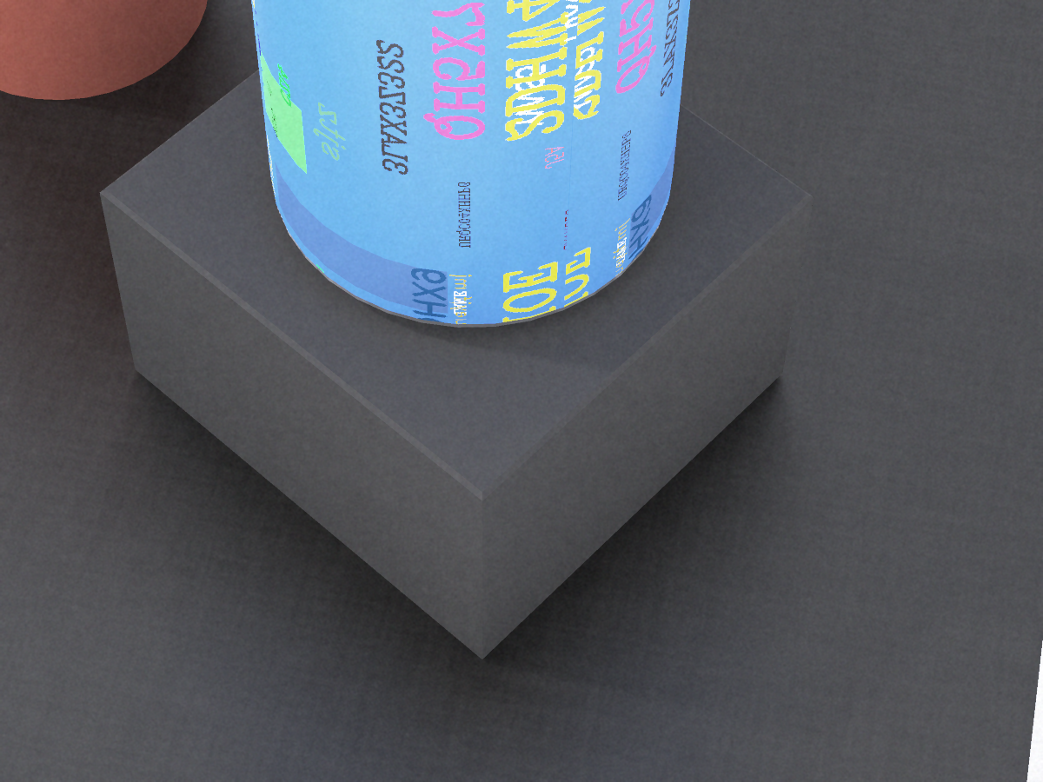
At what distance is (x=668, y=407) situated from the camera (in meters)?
0.436

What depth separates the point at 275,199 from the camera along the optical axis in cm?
42.6

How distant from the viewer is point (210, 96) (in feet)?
1.665

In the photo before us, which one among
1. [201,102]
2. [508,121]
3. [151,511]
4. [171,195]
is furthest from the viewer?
[201,102]

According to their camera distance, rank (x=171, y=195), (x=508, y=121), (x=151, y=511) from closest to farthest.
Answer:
(x=508, y=121) < (x=171, y=195) < (x=151, y=511)

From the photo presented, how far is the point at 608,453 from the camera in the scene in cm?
42.6

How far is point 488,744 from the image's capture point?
432 mm

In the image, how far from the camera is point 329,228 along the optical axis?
39.9cm

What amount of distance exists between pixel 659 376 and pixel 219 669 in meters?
0.090

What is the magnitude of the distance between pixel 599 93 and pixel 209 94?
15.8cm

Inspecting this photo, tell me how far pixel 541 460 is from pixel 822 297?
0.099 metres

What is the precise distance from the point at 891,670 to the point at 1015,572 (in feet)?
0.099

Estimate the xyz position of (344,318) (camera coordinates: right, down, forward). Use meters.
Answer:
(-0.028, -0.012, 0.413)

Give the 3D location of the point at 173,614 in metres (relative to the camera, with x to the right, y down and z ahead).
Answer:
(-0.060, 0.039, 0.444)

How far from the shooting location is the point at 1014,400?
1.544 ft

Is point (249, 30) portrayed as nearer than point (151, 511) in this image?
No

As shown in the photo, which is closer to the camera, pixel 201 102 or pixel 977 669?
pixel 977 669

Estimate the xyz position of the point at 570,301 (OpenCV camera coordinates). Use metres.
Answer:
(0.008, -0.014, 0.408)

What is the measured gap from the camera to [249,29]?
51.7 cm

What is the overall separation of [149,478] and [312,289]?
0.063 meters

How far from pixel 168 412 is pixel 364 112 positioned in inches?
4.55

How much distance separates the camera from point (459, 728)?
17.05 inches

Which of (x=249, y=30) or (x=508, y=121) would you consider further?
(x=249, y=30)
